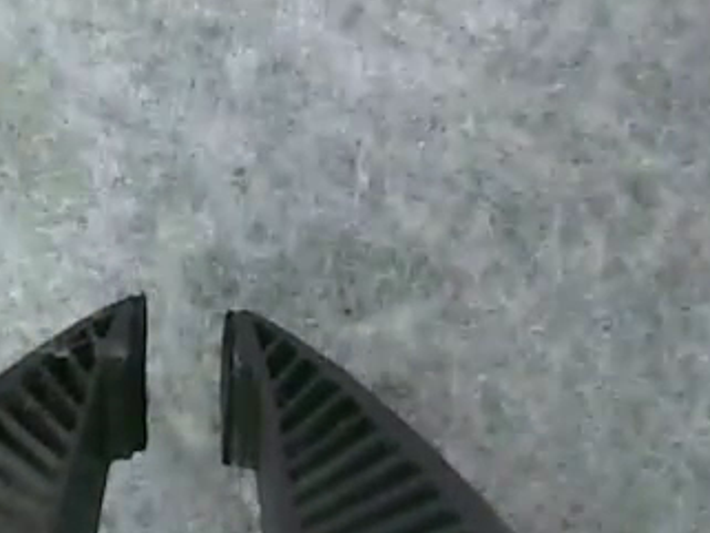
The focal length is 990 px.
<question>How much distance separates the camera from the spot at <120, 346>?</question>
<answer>114 mm.</answer>
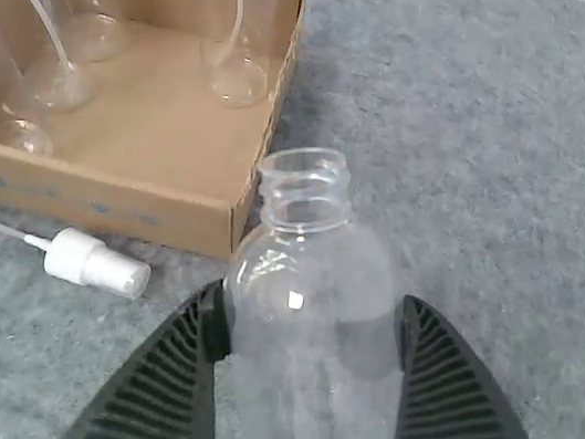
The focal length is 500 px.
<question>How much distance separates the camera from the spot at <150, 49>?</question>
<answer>321 mm.</answer>
